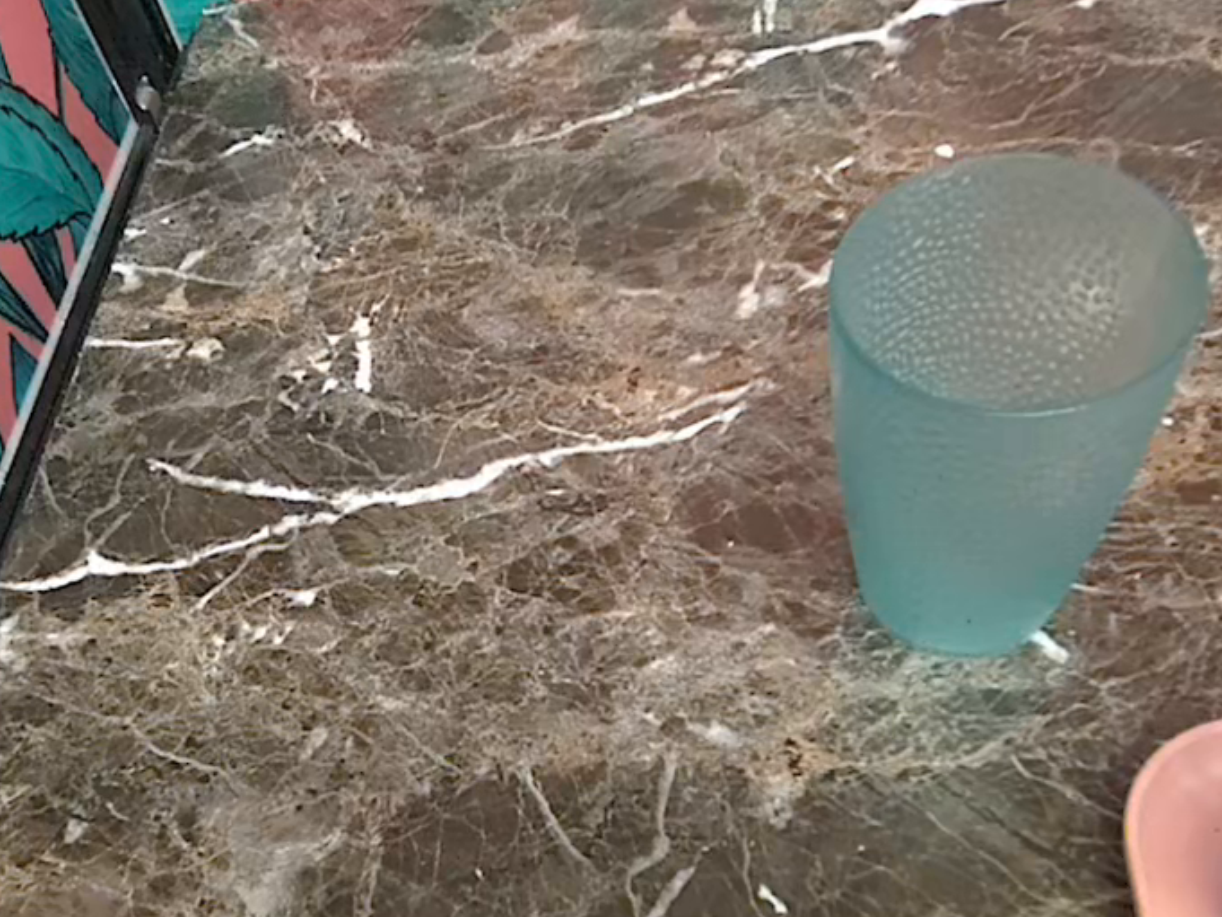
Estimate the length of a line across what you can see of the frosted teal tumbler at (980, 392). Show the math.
Physical size: about 7.5 cm
Edge pixels: (831, 324), (1138, 465)
Size in the image = sqrt((1138 - 831)^2 + (465 - 324)^2) = 338 px
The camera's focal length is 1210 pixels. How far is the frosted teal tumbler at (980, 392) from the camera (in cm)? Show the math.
Depth = focal length * physical size / size in the image = 1210 * 7.5 / 338 = 26.8 cm
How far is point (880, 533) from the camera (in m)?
0.32
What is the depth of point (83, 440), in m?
0.49
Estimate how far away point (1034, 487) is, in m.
0.28
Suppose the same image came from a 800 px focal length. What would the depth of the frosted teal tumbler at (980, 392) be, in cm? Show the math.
Depth = focal length * physical size / size in the image = 800 * 7.5 / 338 = 17.8 cm
